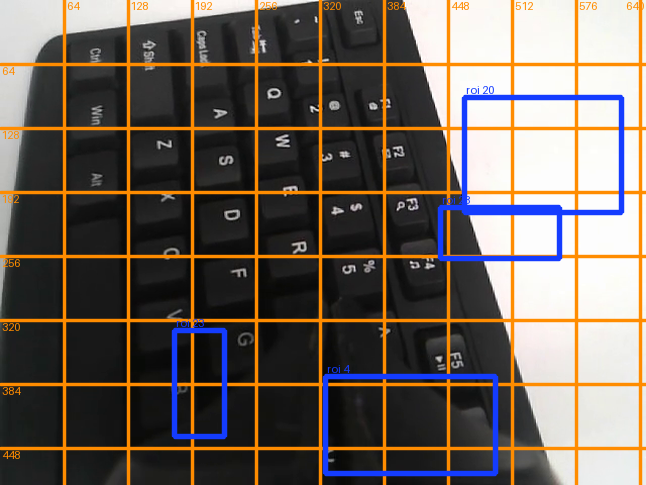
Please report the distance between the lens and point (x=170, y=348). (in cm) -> 13.7 cm
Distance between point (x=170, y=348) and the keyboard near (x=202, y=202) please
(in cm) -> 4.5 cm
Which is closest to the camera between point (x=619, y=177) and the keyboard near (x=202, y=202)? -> the keyboard near (x=202, y=202)
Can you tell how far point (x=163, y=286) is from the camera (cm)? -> 14.5 cm
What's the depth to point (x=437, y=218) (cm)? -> 15.6 cm
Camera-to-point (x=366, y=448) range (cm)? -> 5.7 cm
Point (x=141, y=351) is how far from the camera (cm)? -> 13.7 cm
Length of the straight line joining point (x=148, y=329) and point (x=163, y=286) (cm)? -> 1.3 cm
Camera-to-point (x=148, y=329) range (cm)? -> 13.9 cm
